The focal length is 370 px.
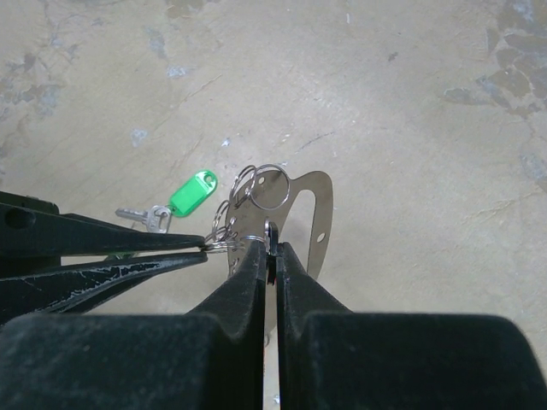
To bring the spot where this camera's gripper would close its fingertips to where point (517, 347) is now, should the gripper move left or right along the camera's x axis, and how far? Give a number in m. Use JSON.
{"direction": "right", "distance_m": 0.022}

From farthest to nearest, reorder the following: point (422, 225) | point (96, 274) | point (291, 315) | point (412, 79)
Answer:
point (412, 79), point (422, 225), point (96, 274), point (291, 315)

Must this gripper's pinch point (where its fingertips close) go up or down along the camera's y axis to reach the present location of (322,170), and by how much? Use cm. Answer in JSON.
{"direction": "up", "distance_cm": 4.6}

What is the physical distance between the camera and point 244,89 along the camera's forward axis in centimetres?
32.8

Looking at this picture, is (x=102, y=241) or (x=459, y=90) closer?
(x=102, y=241)

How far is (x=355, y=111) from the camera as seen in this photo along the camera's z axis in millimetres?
306

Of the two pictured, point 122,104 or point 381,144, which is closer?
point 381,144

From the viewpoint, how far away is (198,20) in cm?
34.8

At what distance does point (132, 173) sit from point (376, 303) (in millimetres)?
235

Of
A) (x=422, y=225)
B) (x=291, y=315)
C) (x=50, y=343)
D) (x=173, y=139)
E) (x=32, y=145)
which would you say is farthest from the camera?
(x=32, y=145)

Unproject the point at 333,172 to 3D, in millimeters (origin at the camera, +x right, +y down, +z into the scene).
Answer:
(49, -26, 301)

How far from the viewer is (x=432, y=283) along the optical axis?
273mm

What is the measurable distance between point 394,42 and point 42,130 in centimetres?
33.5

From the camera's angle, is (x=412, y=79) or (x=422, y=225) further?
(x=412, y=79)

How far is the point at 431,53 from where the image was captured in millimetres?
303

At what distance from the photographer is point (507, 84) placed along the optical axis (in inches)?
11.31

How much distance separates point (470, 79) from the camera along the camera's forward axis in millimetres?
293

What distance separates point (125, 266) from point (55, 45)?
12.85 inches

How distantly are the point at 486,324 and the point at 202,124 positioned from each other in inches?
12.51

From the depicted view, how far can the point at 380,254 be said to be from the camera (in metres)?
0.28

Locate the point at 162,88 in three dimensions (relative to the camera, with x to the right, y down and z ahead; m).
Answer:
(-0.102, -0.107, 0.343)

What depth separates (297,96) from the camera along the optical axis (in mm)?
317

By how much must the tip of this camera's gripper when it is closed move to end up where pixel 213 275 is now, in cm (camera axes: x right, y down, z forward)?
(-4.9, 4.0, 15.5)

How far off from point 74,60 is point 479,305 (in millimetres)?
419

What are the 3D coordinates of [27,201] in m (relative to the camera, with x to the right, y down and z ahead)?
(-0.118, -0.002, 0.178)

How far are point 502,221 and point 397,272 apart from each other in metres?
0.09

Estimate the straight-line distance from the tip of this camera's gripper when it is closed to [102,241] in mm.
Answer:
71
